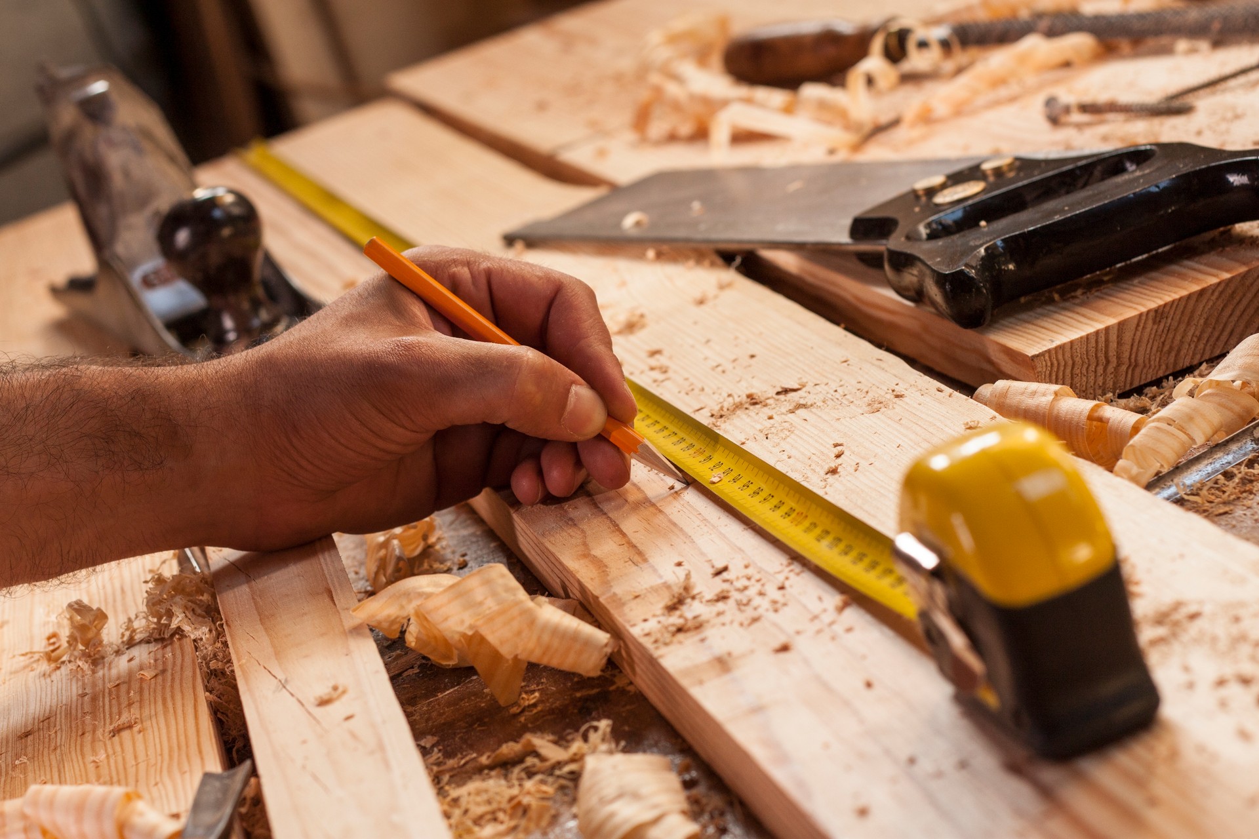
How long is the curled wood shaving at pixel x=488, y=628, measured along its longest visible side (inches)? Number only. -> 3.3
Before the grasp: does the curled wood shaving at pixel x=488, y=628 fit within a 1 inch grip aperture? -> no
